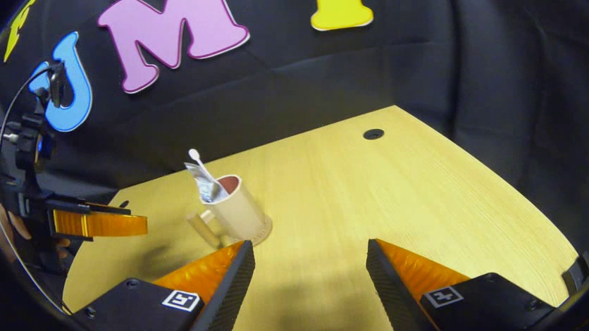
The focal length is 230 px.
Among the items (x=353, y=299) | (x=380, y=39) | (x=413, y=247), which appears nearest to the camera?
(x=353, y=299)

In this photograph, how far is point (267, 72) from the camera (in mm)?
494

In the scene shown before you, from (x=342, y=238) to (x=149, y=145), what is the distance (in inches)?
24.32

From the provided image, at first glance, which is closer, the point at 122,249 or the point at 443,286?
the point at 443,286

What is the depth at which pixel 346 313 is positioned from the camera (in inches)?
7.72

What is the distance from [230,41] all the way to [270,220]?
0.44 meters

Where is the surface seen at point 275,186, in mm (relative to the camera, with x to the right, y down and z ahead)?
(-37, 49, 450)

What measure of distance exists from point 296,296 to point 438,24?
687 millimetres

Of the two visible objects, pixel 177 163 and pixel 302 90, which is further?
pixel 177 163

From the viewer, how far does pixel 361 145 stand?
1.586ft

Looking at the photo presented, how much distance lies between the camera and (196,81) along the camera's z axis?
0.48 meters

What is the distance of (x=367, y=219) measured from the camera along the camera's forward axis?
1.017 ft

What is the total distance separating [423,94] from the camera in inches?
20.60

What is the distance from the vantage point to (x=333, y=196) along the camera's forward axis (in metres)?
0.38

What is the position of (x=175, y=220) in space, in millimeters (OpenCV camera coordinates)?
(-261, 140, 436)

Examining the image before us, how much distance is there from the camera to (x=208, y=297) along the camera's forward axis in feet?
0.27

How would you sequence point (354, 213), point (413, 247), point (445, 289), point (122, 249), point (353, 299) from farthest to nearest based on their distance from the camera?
point (122, 249) > point (354, 213) > point (413, 247) > point (353, 299) > point (445, 289)

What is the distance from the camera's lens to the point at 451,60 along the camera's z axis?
1.366ft

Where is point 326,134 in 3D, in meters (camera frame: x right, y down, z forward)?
(0.083, -0.092, 0.581)

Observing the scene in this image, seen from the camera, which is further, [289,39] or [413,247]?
[289,39]

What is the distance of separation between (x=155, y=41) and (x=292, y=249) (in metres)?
0.57

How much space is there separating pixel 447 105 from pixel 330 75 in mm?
341

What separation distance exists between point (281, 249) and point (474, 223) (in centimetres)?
27.3
